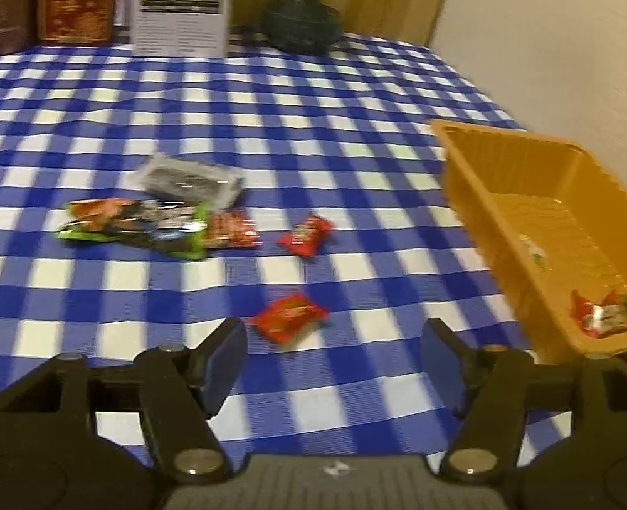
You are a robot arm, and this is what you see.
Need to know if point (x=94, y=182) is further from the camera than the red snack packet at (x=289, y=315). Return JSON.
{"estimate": true}

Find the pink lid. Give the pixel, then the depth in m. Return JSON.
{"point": null, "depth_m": null}

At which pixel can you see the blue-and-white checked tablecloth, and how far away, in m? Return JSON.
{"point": [35, 118], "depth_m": 0.42}

